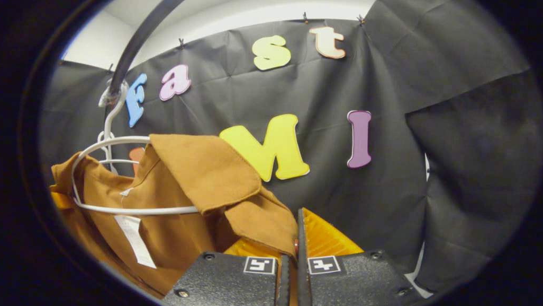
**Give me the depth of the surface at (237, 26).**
Looks like 807 millimetres.

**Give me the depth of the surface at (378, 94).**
Looks like 680 millimetres.

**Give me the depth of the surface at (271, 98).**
Looks like 752 millimetres.

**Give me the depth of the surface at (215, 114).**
Looks like 758 millimetres.

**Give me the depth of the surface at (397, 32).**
Looks like 458 millimetres.

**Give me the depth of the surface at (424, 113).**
Looks like 495 millimetres.

